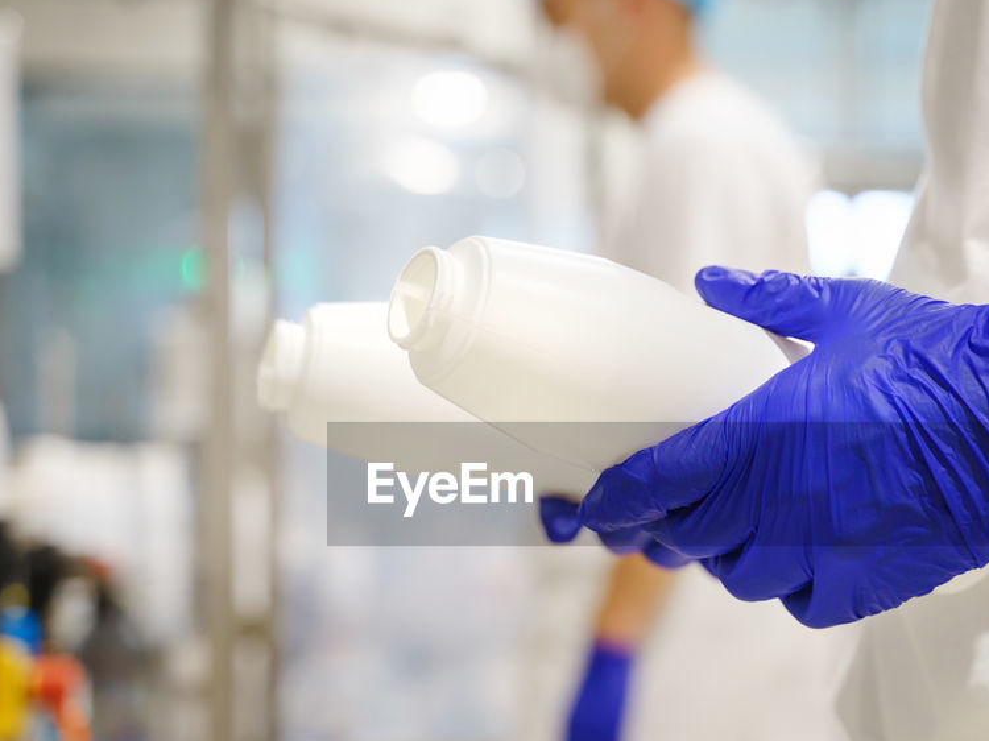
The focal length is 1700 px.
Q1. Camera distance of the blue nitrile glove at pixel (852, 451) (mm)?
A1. approx. 687 mm

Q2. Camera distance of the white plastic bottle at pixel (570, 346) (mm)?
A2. approx. 690 mm

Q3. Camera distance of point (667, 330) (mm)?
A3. approx. 708 mm

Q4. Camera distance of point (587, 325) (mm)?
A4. approx. 693 mm

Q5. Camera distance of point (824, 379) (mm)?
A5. approx. 696 mm

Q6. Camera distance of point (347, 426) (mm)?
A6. approx. 788 mm

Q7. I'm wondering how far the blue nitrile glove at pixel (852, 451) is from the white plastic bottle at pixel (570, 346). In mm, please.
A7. approx. 122 mm

